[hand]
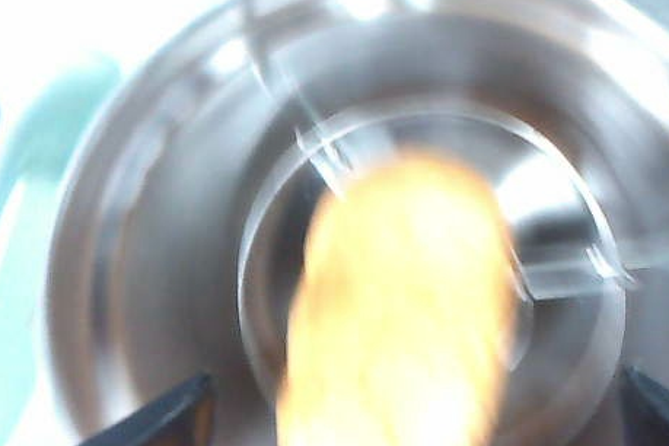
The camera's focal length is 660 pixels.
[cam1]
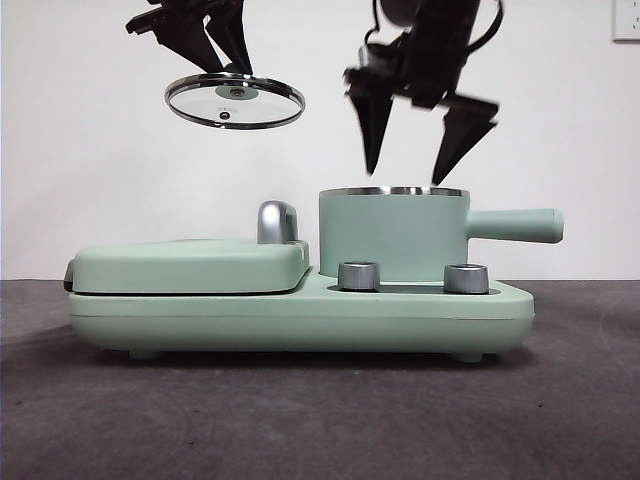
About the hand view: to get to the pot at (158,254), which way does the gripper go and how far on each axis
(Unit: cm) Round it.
7 to the left; 1 up; 5 forward

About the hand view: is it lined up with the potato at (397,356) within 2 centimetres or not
Yes

